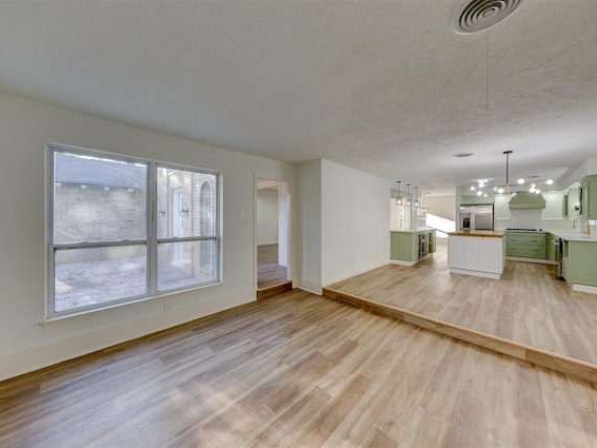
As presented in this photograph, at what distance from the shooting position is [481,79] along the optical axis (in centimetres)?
188

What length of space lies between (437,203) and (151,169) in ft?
39.7

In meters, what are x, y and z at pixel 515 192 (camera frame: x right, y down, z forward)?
(6.49, -0.94, 6.65)

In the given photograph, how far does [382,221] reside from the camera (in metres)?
6.59

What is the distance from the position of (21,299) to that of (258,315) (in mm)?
2515

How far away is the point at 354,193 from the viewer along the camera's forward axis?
546 centimetres

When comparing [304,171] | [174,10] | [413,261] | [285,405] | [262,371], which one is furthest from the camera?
[413,261]

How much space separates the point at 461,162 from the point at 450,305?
9.62 ft

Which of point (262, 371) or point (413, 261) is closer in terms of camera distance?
point (262, 371)

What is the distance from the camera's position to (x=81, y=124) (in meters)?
2.72

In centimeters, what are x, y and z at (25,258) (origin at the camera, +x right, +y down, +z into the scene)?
(-266, 34, 245)

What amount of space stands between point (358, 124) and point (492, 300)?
3.58 m

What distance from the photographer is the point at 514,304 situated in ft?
11.6

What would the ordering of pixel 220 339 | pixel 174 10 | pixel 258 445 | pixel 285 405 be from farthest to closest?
pixel 220 339 > pixel 285 405 > pixel 258 445 > pixel 174 10

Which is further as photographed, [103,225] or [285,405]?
[103,225]

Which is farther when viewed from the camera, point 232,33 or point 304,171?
point 304,171

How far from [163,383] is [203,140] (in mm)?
2998

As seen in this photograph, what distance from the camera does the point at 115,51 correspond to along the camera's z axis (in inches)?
66.8

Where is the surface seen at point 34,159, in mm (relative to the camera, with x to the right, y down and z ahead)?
(-2620, -640, 2488)

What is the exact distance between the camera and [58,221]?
2701 mm

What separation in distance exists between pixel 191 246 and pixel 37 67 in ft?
7.94

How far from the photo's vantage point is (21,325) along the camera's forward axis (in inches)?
95.9

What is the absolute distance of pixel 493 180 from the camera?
22.7 feet
